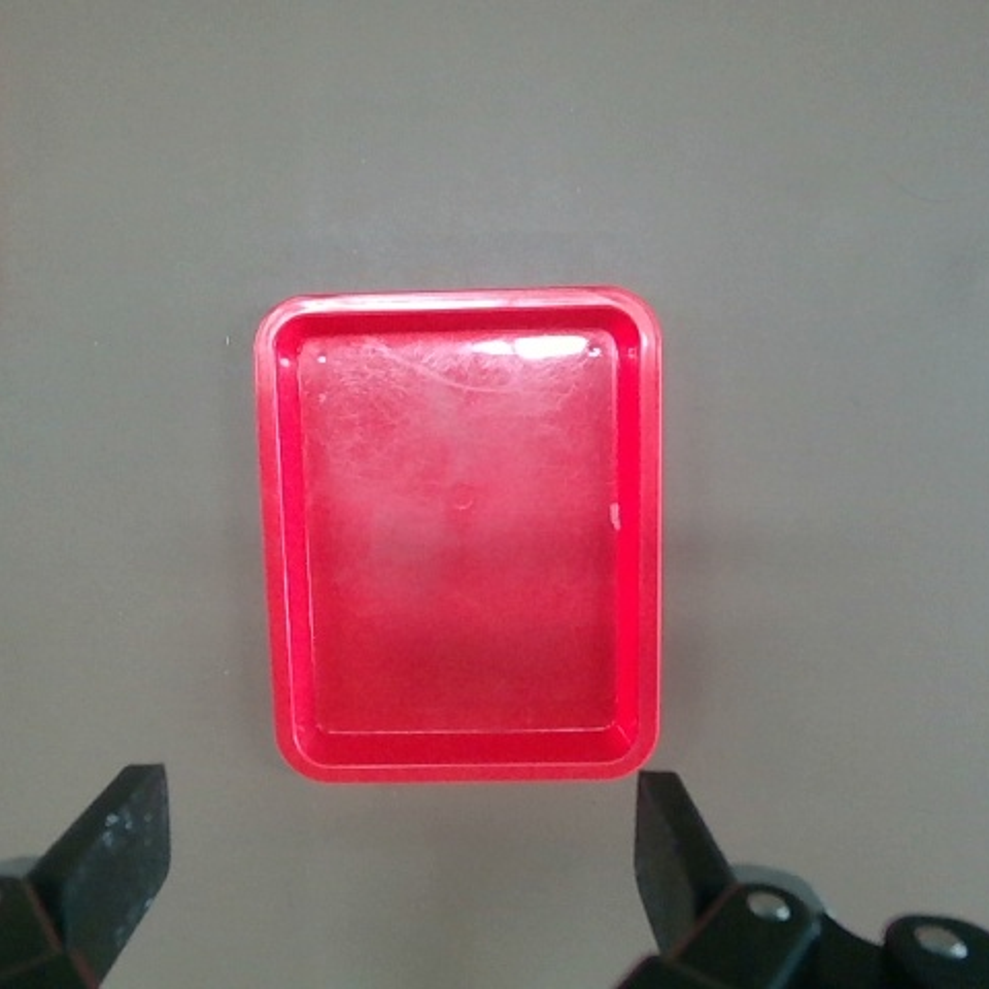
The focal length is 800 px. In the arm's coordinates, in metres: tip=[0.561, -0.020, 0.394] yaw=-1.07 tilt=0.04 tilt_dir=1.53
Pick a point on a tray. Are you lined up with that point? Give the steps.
Tray: pixel (460, 441)
Where the gripper would land: (463, 529)
Gap right in the picture ≈ -0.002 m
Gap up in the picture ≈ 0.061 m
Picture right, in the arm's axes = (cos(yaw), sin(yaw)) = (cos(-1.07), sin(-1.07)) = (0.480, -0.877)
Picture up, in the arm's axes = (-sin(yaw), cos(yaw)) = (0.877, 0.480)
Move = gap right · picture right + gap up · picture up = -0.002 · (0.480, -0.877) + 0.061 · (0.877, 0.480) = (0.053, 0.031) m
New position = tip + move = (0.561, -0.020) + (0.053, 0.031) = (0.614, 0.011) m
Distance to move = √(0.053² + 0.031²) = 0.061 m
Lined up (within 0.02 m)? 0.061 ≥ 0.02, so no
